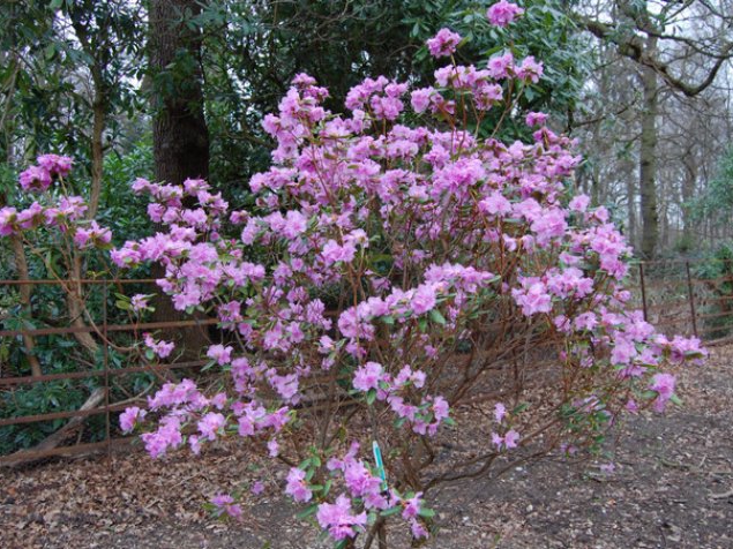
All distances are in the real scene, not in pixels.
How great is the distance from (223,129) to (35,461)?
2781 mm

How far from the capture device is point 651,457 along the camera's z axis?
374 centimetres

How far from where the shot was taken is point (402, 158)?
81.1 inches

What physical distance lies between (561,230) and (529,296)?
0.80 ft

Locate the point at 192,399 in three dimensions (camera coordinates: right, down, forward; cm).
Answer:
(-53, 38, 182)

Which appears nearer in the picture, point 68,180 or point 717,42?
point 68,180

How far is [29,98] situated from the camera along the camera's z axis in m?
3.83

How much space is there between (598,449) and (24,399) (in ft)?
11.2

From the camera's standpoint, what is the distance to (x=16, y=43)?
134 inches

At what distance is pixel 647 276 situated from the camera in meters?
9.89

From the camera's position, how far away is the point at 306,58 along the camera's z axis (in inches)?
186

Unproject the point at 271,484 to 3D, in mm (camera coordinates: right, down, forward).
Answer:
(-525, 1167, 3344)

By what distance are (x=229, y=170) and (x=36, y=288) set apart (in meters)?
1.78

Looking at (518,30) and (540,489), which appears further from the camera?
(518,30)

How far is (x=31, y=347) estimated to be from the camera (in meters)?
3.94

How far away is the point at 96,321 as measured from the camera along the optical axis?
14.7 ft

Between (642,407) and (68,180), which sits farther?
(68,180)

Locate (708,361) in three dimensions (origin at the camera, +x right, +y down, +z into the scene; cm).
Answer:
(384, 98, 700)

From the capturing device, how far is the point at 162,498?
3.23 metres

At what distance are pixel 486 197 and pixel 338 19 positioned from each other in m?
2.91

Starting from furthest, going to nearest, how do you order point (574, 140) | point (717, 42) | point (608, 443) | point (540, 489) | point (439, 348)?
point (717, 42) > point (608, 443) > point (540, 489) > point (574, 140) > point (439, 348)

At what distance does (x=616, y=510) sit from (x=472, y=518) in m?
0.71

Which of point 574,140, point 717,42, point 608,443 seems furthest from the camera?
point 717,42
